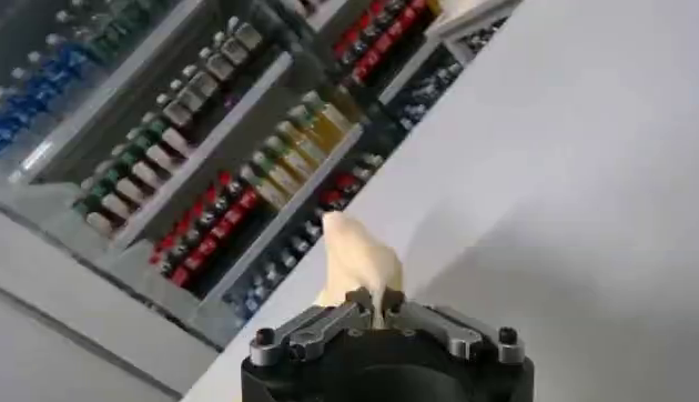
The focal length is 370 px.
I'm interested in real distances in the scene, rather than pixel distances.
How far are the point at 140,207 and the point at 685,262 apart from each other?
4.541 feet

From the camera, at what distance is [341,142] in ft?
4.47

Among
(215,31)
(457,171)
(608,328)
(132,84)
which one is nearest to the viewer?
(608,328)

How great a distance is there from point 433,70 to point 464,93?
1079 millimetres

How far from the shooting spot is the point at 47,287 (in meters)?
1.72

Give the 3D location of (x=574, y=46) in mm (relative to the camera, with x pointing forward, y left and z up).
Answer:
(419, -259, 178)

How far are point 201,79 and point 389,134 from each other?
0.68 metres

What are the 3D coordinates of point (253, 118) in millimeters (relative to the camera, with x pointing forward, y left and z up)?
(1563, 408, 351)

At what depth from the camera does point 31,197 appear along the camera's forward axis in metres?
1.16

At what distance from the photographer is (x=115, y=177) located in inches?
48.08

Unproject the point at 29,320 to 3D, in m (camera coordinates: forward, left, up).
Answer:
(1.714, 1.505, -0.561)

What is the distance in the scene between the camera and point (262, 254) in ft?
4.97

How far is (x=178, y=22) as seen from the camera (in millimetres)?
1234

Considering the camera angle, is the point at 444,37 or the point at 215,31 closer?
the point at 444,37

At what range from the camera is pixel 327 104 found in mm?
1343

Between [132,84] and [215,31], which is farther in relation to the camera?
[215,31]

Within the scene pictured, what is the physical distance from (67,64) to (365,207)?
45.82 inches

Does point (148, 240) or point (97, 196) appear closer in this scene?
point (97, 196)

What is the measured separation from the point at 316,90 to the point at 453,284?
47.49 inches

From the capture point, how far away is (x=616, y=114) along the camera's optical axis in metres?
0.29

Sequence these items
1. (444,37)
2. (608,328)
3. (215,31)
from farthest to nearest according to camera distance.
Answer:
(215,31)
(444,37)
(608,328)

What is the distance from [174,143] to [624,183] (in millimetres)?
1281

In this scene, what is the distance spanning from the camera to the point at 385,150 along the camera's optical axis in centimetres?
140.3
